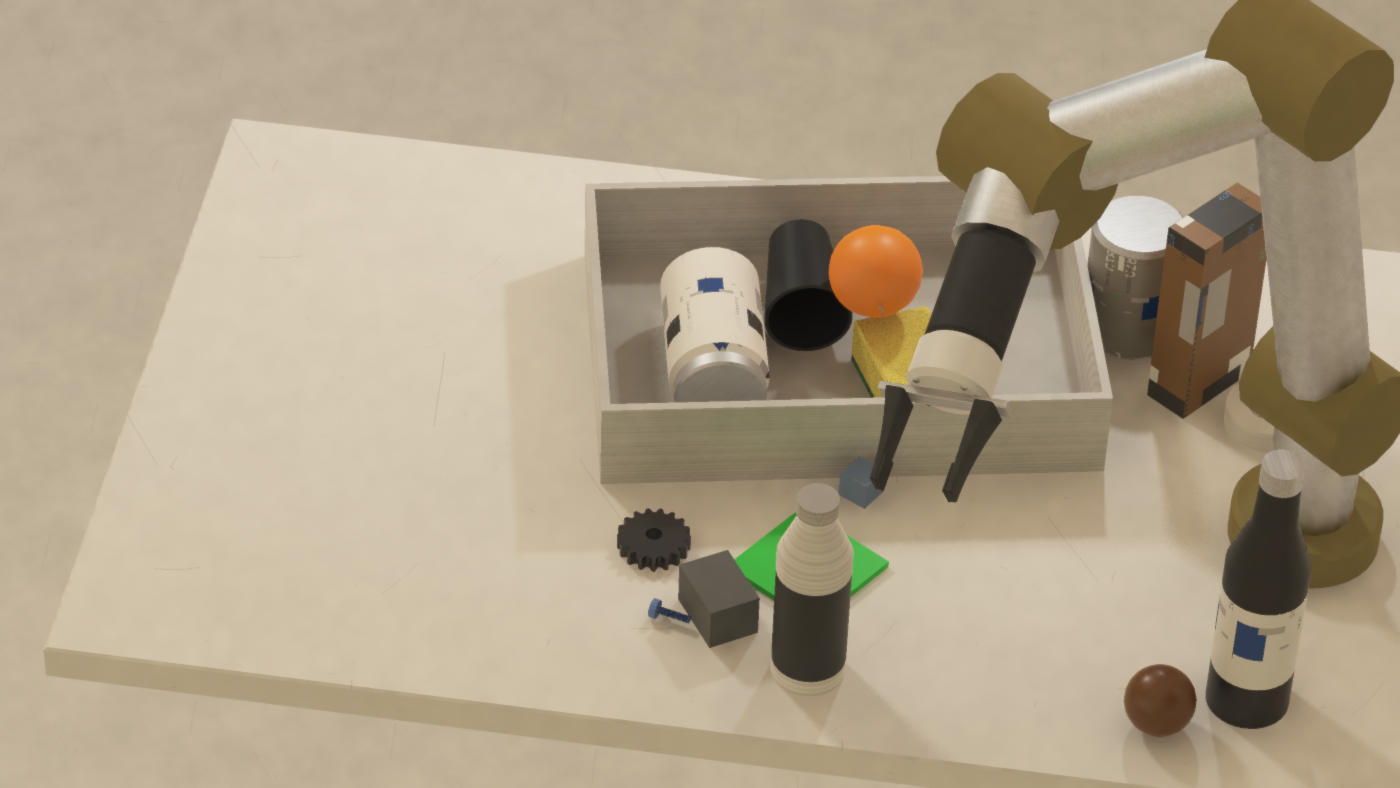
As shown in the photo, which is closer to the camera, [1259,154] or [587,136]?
[1259,154]

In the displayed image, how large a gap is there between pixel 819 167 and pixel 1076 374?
1380mm

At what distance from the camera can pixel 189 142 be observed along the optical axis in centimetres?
484.4

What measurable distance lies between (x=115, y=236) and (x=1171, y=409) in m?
1.603

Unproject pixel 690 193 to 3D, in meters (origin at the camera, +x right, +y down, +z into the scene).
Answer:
(-0.007, -0.156, 3.535)

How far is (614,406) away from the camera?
3343 mm

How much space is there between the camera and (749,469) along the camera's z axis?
3.390 m

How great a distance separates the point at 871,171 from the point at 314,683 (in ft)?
5.665

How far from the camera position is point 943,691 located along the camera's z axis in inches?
127.65

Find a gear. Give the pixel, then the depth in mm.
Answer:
(653, 539), 3348 mm

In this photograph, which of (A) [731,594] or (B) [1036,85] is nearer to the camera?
(A) [731,594]

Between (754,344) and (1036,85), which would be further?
(1036,85)

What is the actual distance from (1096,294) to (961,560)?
0.267 meters

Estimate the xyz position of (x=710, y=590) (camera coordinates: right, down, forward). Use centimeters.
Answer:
(0.8, 14.1, 326.1)

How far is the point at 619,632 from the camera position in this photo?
3277mm

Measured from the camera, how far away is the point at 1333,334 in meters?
3.164

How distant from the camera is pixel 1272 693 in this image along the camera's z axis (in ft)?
10.506

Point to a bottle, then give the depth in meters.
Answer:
(1262, 603), 3.138 meters

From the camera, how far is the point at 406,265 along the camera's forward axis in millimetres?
3567
